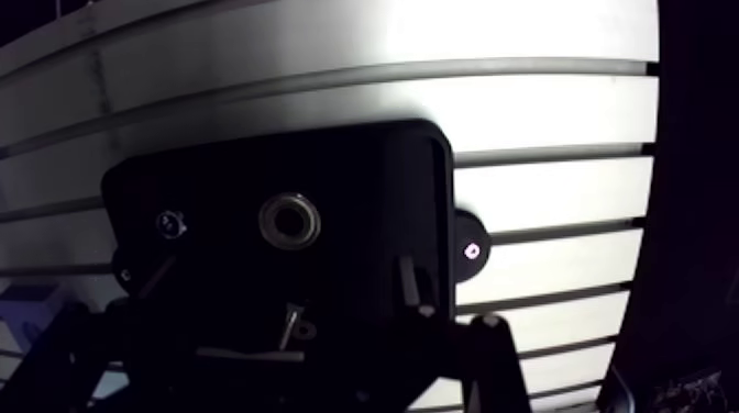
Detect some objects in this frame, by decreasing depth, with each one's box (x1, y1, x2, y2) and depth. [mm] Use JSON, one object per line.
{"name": "metal bolt", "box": [278, 303, 304, 351], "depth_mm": 246}
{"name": "metal bolt", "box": [464, 243, 481, 260], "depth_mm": 232}
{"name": "metal bolt", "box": [156, 211, 187, 239], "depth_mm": 226}
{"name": "metal ring", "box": [258, 193, 321, 250], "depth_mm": 225}

